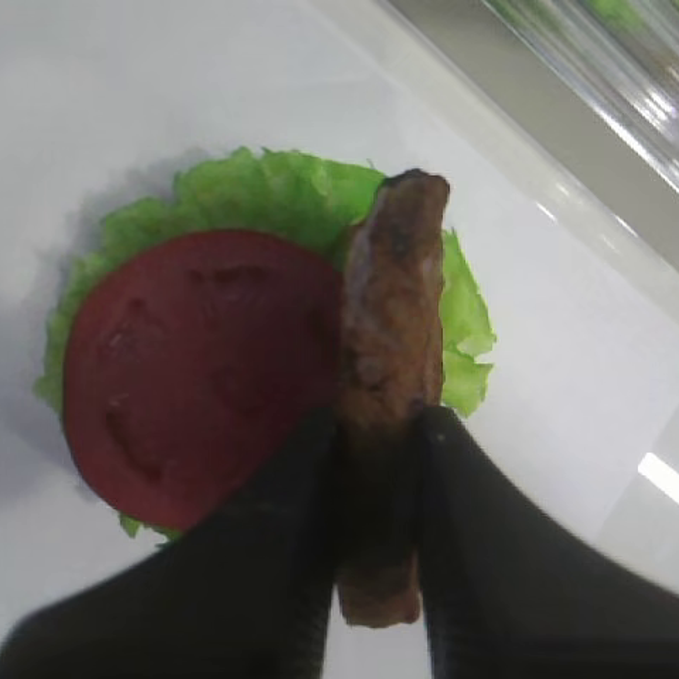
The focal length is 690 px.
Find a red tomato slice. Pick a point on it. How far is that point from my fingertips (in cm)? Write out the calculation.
Where the fingertips would meet: pixel (379, 459), depth ≈ 12.2 cm
Red tomato slice: pixel (202, 347), depth ≈ 17.6 cm
Forward = object depth - fingertip depth = 17.6 - 12.2 = 5.4 cm
Right of the fingertips ≈ -4.5 cm
Down from the fingertips ≈ -1.8 cm
Total distance = √(forward² + right² + down²) = √(5.4² + (-4.5)² + (-1.8)²) = 7.3 cm
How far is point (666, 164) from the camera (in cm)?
21.3
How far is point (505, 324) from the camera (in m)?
0.232
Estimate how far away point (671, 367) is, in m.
0.249
